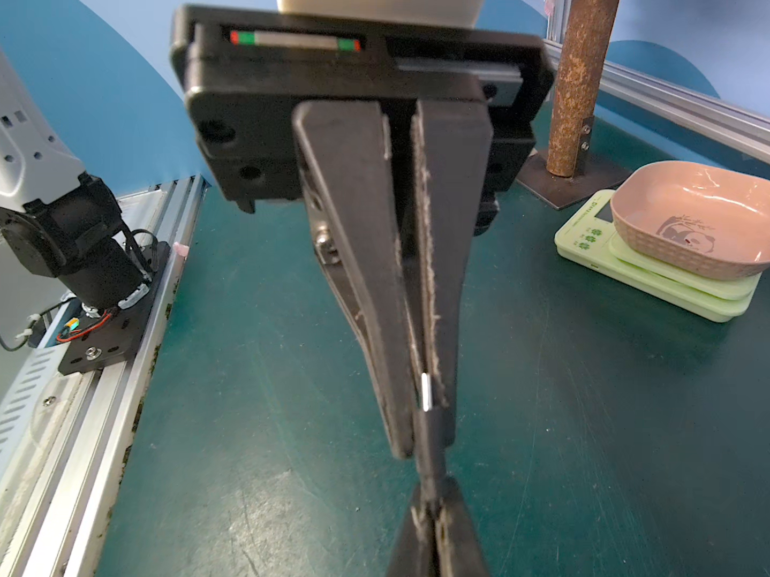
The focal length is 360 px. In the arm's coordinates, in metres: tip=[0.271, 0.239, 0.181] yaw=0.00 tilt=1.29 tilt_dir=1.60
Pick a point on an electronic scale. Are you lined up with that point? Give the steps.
Electronic scale: at (654, 278)
Going straight down, the gripper lands at: (430, 506)
Offset right in the picture: about 0.206 m
Offset up in the picture: about 0.238 m
Picture right, in the arm's axes = (cos(yaw), sin(yaw)) = (cos(0.00), sin(0.00)) = (1.000, 0.000)
Picture up, in the arm's axes = (-sin(yaw), cos(yaw)) = (0.000, 1.000)
Move = offset right * picture right + offset up * picture up = 0.206 * (1.000, 0.000) + 0.238 * (0.000, 1.000) = (0.206, 0.238) m
Target = tip + move = (0.271, 0.239) + (0.206, 0.238) = (0.477, 0.477) m
Length of the move = sqrt(0.206^2 + 0.238^2) = 0.315 m
Lined up (within 0.02 m)? 0.315 >= 0.02, so no
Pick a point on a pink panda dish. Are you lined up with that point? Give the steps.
Pink panda dish: at (704, 221)
Going straight down, the gripper lands at: (430, 506)
Offset right in the picture: about 0.278 m
Offset up in the picture: about 0.300 m
Picture right, in the arm's axes = (cos(yaw), sin(yaw)) = (cos(0.00), sin(0.00)) = (1.000, 0.000)
Picture up, in the arm's axes = (-sin(yaw), cos(yaw)) = (0.000, 1.000)
Move = offset right * picture right + offset up * picture up = 0.278 * (1.000, 0.000) + 0.300 * (0.000, 1.000) = (0.278, 0.300) m
Target = tip + move = (0.271, 0.239) + (0.278, 0.300) = (0.549, 0.539) m
Length of the move = sqrt(0.278^2 + 0.300^2) = 0.409 m
Lined up (within 0.02 m)? 0.409 >= 0.02, so no
